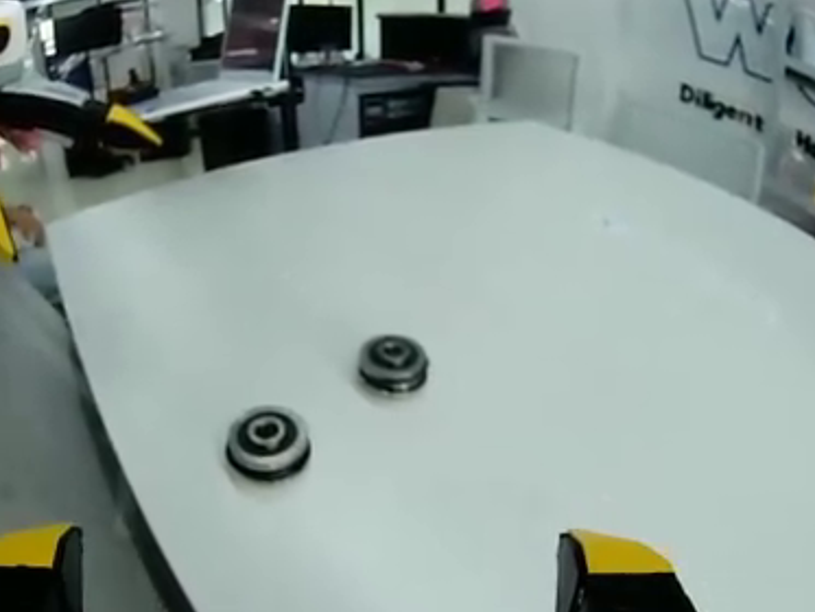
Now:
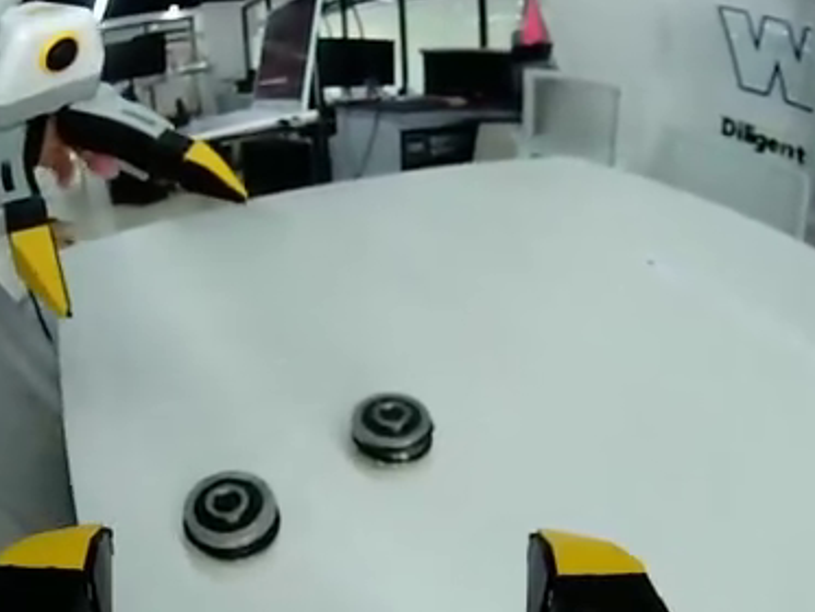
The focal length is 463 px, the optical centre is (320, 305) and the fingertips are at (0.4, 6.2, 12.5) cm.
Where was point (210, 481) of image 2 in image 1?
[249, 415]
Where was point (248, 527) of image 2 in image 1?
[285, 452]
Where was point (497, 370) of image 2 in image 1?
[476, 316]
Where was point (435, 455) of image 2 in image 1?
[431, 387]
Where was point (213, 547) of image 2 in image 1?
[255, 471]
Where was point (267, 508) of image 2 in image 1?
[301, 435]
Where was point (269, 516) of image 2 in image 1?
[302, 442]
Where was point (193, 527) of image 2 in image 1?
[236, 454]
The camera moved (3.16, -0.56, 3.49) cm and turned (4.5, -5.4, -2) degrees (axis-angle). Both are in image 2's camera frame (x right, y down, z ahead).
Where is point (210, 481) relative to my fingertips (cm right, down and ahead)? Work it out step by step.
Match in image 1: (249, 415)
Lens distortion: small
Corrected for the turn = (249, 415) rotated by (-4.5, 5.4, 2) degrees = (288, 451)
Parallax in x = 288 - 210 = 78 px
Pixels from centre = 288 - 320 = -32 px
Depth = (focal length · move right - pixels from centre · move ahead) / parallax = (463 · 3.16 - (-32) · 3.49) / 78 = (1463.08 - (-111.68)) / 78 = 1574.76 / 78 = 20.2 cm
Right of the camera ≈ -5.1 cm
Down from the camera ≈ 8.2 cm
Offset = (right, down, depth) - fingertips = (-5.1, 8.2, 20.2) - (0.4, 6.2, 12.5) = (-5.5, 2.0, 7.7) cm
Between the fingers? no
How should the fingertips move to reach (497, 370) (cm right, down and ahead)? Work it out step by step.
Match in image 1: (476, 316)
Lens distortion: too large to triangulate
Depth by eye ≈ 29.2 cm
Right of the camera ≈ 11.8 cm
Down from the camera ≈ 4.3 cm
Offset = (right, down, depth) - fingertips = (11.8, 4.3, 29.2) - (0.4, 6.2, 12.5) = (11.4, -1.9, 16.7) cm
Between the fingers? no
